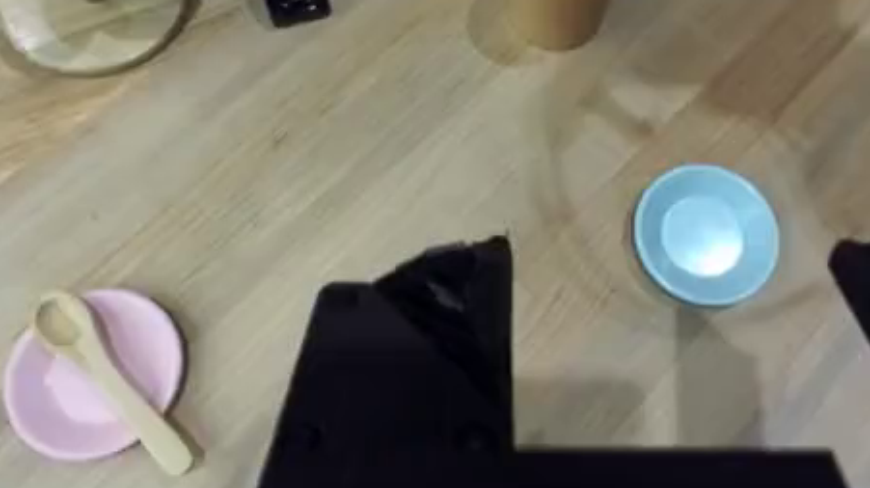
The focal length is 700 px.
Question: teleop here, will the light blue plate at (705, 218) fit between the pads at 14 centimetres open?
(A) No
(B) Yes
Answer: B

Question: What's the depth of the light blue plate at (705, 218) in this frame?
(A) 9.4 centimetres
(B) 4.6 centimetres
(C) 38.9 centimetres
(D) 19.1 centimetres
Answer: C

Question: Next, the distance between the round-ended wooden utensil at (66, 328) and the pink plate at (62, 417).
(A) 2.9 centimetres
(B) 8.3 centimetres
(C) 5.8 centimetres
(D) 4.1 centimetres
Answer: D

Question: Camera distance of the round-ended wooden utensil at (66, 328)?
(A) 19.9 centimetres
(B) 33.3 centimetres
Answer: B

